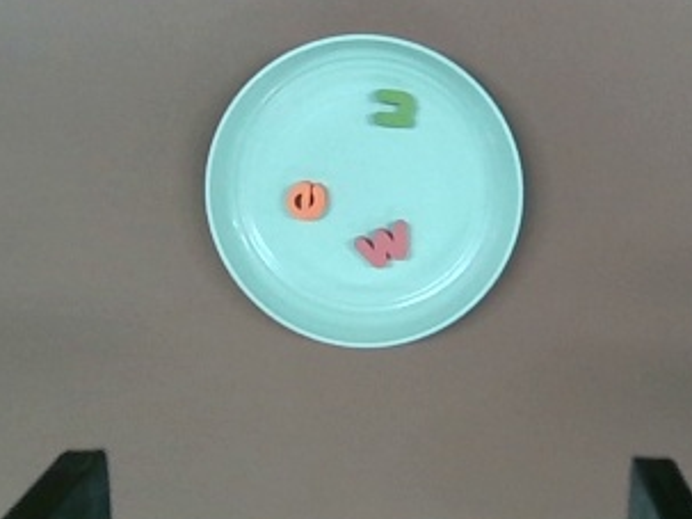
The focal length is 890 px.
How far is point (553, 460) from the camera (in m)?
0.599
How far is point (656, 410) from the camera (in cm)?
59.2
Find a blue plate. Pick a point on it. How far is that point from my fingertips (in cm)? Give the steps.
Where the fingertips would meet: at (376, 476), depth ≈ 16.4 cm
Blue plate: at (371, 117), depth ≈ 56.5 cm
Ahead = object depth - fingertip depth = 56.5 - 16.4 = 40.1 cm
Right of the fingertips ≈ -3.0 cm
Down from the fingertips ≈ -8.3 cm
Distance = sqrt(ahead^2 + right^2 + down^2) = sqrt(40.1^2 + (-3.0)^2 + (-8.3)^2) = 41.1 cm
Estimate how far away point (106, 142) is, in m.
0.578
